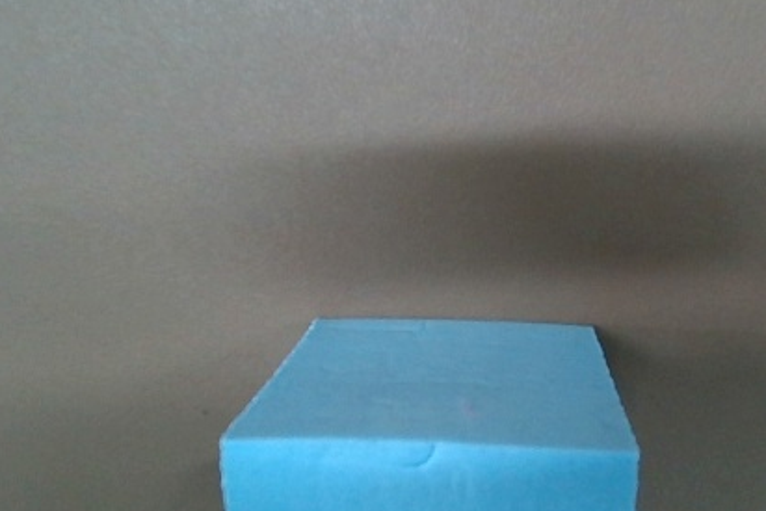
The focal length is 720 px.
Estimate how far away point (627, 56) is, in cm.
14.4
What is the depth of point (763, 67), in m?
0.145
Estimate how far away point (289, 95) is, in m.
0.146
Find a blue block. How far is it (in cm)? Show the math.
Location: (432, 474)
Edges: (225, 499), (634, 499)
Size in pixels = 634 - 225 = 409 px
Real size: about 6.0 cm
Distance = focal length * real size / size in pixels = 720 * 6.0 / 409 = 10.6 cm
